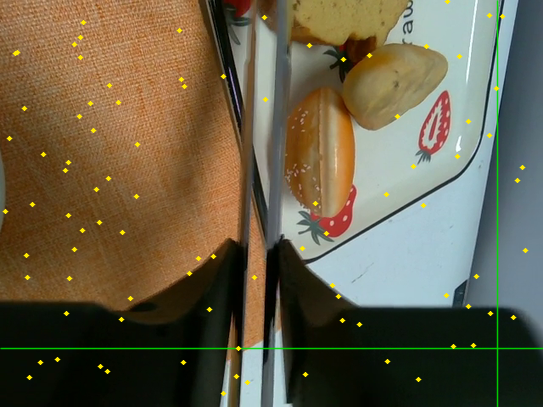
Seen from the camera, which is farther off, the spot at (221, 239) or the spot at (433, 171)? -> spot at (433, 171)
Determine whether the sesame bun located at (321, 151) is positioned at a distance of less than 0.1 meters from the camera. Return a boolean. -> false
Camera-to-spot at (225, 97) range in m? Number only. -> 0.191
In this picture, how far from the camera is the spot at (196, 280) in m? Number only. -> 0.094
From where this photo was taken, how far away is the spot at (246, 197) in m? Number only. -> 0.219
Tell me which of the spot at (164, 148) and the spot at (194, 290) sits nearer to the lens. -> spot at (194, 290)
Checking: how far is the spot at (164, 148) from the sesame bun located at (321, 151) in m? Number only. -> 0.091
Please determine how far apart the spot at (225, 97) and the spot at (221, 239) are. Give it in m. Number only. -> 0.092
